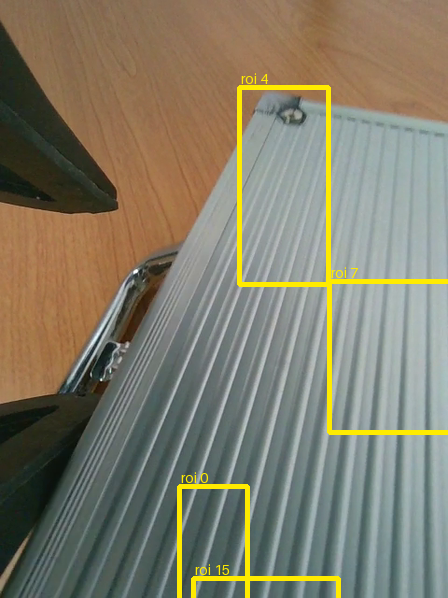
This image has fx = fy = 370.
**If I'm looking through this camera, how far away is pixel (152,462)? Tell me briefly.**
That's 6.4 centimetres.

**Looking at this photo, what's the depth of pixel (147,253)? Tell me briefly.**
17.4 centimetres from the camera.

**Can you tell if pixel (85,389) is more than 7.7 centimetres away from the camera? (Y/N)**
Y.

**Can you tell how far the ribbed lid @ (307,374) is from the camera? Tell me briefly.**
7.3 centimetres or so.

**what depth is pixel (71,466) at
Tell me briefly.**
That's 6.4 centimetres.

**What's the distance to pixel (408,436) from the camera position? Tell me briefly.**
6.6 centimetres.

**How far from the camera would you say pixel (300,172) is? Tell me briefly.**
Depth: 11.3 centimetres.

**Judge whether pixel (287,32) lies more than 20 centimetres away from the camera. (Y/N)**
Y.

